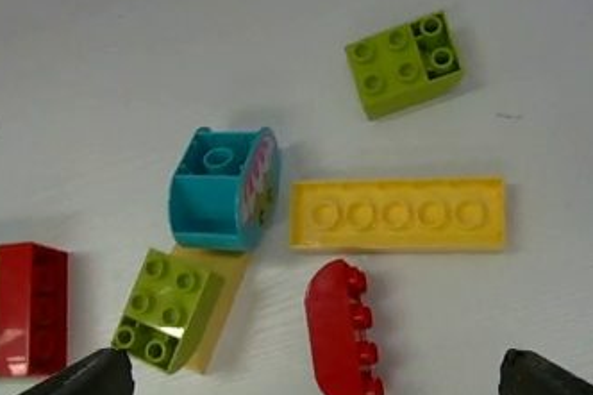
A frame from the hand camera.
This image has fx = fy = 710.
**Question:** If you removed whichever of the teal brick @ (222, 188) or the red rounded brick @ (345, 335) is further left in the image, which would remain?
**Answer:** the red rounded brick

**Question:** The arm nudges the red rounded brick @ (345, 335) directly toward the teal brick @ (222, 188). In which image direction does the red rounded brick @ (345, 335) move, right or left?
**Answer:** left

